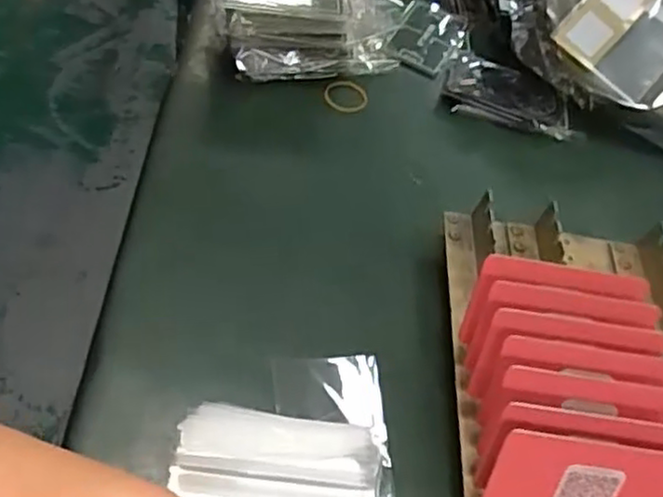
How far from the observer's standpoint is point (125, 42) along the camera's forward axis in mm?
1636

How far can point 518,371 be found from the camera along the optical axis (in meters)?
0.317

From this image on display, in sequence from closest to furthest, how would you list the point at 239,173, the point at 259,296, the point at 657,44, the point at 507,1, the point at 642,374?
1. the point at 642,374
2. the point at 259,296
3. the point at 239,173
4. the point at 657,44
5. the point at 507,1

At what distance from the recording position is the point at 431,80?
546mm

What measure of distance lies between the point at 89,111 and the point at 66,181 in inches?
8.83

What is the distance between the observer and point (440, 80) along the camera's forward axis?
54.8cm

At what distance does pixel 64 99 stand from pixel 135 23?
35.0 centimetres

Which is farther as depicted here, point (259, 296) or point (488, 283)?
point (259, 296)

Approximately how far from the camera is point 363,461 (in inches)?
13.05

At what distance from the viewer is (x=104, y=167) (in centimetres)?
136.2

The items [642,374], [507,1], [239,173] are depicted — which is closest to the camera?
[642,374]

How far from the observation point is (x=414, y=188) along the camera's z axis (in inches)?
18.96

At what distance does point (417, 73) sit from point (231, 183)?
0.190 metres

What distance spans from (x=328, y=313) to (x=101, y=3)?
63.79 inches

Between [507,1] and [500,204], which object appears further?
[507,1]

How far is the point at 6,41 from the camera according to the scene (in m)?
1.523

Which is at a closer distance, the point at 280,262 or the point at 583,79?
the point at 280,262

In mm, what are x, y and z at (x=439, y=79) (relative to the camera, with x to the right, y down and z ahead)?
(85, -136, 548)

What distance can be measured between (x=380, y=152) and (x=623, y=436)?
0.254m

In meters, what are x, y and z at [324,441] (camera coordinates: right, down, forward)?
(-0.004, 0.092, 0.333)

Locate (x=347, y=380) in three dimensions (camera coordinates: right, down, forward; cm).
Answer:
(0.8, 7.3, 38.9)

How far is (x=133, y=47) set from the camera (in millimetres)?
1619

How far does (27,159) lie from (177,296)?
1.100 meters
